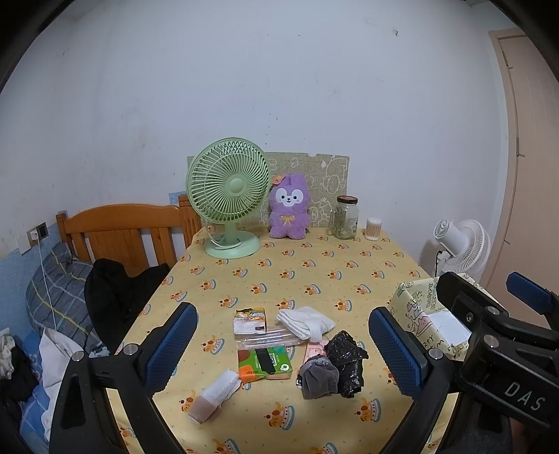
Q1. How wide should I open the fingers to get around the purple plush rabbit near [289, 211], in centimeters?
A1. 13.1 cm.

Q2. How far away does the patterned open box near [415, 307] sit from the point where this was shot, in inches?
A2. 10.1 in.

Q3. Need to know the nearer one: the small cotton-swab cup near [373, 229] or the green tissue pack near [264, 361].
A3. The green tissue pack.

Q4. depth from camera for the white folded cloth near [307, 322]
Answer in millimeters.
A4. 305 mm.

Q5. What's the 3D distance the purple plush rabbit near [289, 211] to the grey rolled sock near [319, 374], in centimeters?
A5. 53.6 cm.

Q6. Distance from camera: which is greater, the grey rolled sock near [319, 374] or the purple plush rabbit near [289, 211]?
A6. The purple plush rabbit.

